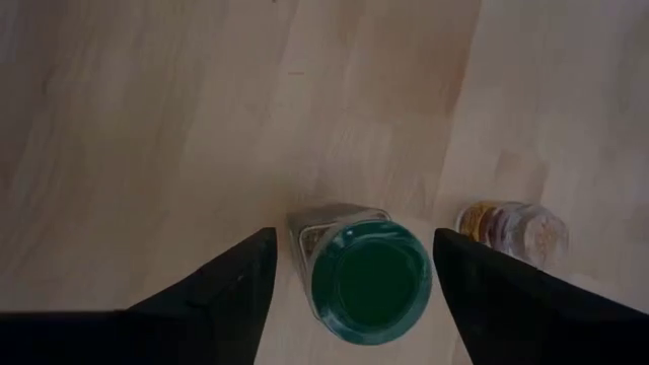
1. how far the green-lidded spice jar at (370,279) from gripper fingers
12 millimeters.
